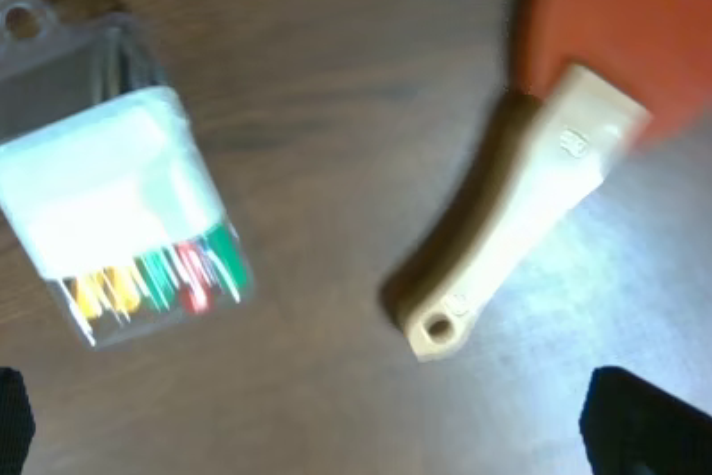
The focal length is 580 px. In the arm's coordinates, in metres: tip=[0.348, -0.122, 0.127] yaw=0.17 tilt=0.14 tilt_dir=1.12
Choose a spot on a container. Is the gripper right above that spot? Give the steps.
Container: at (72, 122)
Where the gripper would land: (271, 166)
Error right in the image ≈ -0.065 m
Error up in the image ≈ 0.024 m
Image right, in the arm's axes = (cos(yaw), sin(yaw)) = (cos(0.17), sin(0.17)) = (0.986, 0.169)
Image up, in the arm's axes = (-sin(yaw), cos(yaw)) = (-0.169, 0.986)
Move = error right · image right + error up · image up = -0.065 · (0.986, 0.169) + 0.024 · (-0.169, 0.986) = (-0.068, 0.013) m
Target = tip + move = (0.348, -0.122) + (-0.068, 0.013) = (0.280, -0.109) m
Length of the move = √((-0.068)² + 0.013²) = 0.069 m
Lined up (within 0.02 m)? 0.069 ≥ 0.02, so no
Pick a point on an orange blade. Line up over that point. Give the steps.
Orange blade: at (637, 15)
Where the gripper would land: (271, 166)
Error right in the image ≈ 0.131 m
Error up in the image ≈ 0.058 m
Image right, in the arm's axes = (cos(yaw), sin(yaw)) = (cos(0.17), sin(0.17)) = (0.986, 0.169)
Image up, in the arm's axes = (-sin(yaw), cos(yaw)) = (-0.169, 0.986)
Move = error right · image right + error up · image up = 0.131 · (0.986, 0.169) + 0.058 · (-0.169, 0.986) = (0.119, 0.079) m
Target = tip + move = (0.348, -0.122) + (0.119, 0.079) = (0.467, -0.043) m
Length of the move = √(0.119² + 0.079²) = 0.143 m
Lined up to begin with (within 0.02 m)? 0.143 ≥ 0.02, so no
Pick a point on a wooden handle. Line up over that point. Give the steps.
Wooden handle: at (586, 125)
Where the gripper would land: (271, 166)
Error right in the image ≈ 0.114 m
Error up in the image ≈ 0.019 m
Image right, in the arm's axes = (cos(yaw), sin(yaw)) = (cos(0.17), sin(0.17)) = (0.986, 0.169)
Image up, in the arm's axes = (-sin(yaw), cos(yaw)) = (-0.169, 0.986)
Move = error right · image right + error up · image up = 0.114 · (0.986, 0.169) + 0.019 · (-0.169, 0.986) = (0.109, 0.038) m
Target = tip + move = (0.348, -0.122) + (0.109, 0.038) = (0.457, -0.084) m
Length of the move = √(0.109² + 0.038²) = 0.115 m
Lined up to begin with (within 0.02 m)? 0.115 ≥ 0.02, so no
